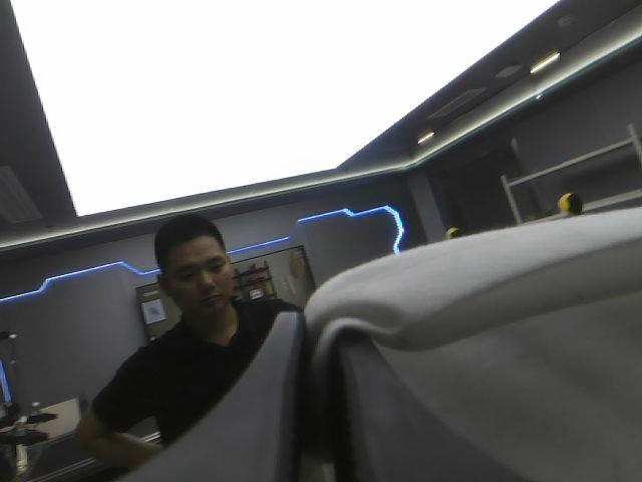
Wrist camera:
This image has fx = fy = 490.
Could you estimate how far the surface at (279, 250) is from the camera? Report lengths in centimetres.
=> 580.4
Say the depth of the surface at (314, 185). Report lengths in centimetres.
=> 602.7
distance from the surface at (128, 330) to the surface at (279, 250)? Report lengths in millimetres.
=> 1810
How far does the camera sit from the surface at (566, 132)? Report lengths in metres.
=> 4.619
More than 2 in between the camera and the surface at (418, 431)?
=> yes
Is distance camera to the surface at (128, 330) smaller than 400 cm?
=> no
